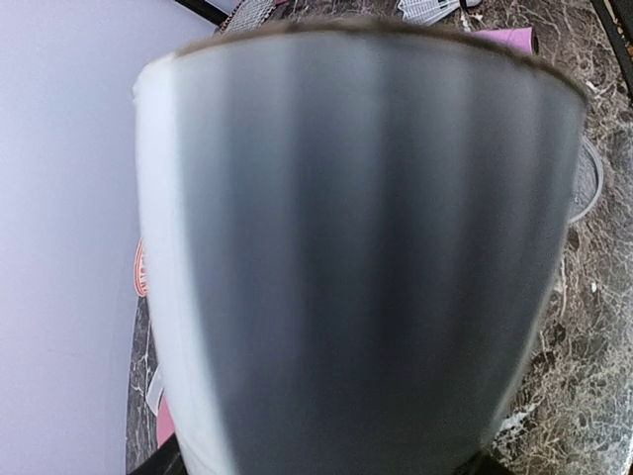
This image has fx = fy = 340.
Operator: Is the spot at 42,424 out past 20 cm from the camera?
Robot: yes
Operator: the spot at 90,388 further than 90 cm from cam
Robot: no
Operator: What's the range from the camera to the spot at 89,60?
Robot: 53.5 cm or so.
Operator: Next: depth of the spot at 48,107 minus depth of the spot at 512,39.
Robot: The spot at 48,107 sits 31.1 cm further back.
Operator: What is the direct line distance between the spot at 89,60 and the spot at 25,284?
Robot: About 45.9 cm.
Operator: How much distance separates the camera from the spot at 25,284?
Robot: Approximately 45.5 cm.
